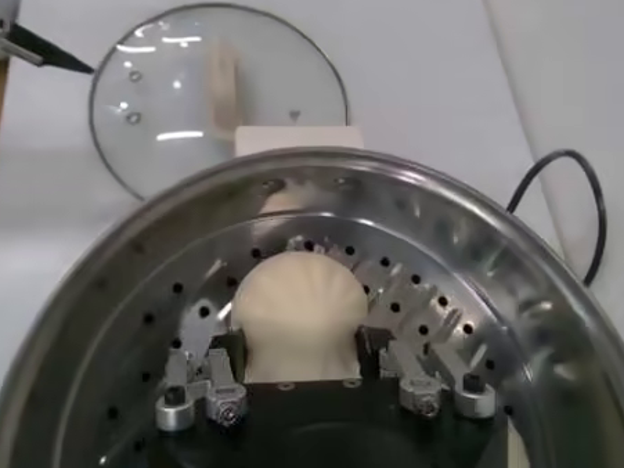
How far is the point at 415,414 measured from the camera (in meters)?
0.150

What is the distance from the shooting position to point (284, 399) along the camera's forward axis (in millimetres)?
157

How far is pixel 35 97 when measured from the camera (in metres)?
0.463

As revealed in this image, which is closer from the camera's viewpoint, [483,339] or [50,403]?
[50,403]

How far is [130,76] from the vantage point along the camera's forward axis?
485 millimetres

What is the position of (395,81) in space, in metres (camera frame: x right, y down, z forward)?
(0.098, -0.182, 0.552)

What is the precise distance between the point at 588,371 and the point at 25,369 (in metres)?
0.270

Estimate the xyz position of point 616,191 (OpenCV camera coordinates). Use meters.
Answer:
(0.336, -0.047, 0.527)

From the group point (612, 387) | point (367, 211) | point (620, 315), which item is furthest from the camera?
point (620, 315)

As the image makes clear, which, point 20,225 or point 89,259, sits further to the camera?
point 20,225

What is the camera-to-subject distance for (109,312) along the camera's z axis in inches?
9.16

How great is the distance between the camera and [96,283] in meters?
0.210

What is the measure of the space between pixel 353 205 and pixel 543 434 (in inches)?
6.56

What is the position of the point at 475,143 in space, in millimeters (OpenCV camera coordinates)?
(189, -106, 545)

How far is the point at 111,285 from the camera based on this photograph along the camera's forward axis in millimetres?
224

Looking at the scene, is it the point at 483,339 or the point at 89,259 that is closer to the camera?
the point at 89,259

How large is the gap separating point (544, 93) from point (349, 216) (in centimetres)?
39.7

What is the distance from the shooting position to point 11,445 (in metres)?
0.174

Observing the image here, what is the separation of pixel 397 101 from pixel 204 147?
0.767ft

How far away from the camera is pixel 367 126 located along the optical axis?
0.521 metres

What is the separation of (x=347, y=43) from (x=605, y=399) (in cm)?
46.0

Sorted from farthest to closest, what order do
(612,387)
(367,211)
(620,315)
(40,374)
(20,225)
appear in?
(620,315), (20,225), (367,211), (612,387), (40,374)

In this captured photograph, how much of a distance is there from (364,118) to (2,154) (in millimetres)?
385
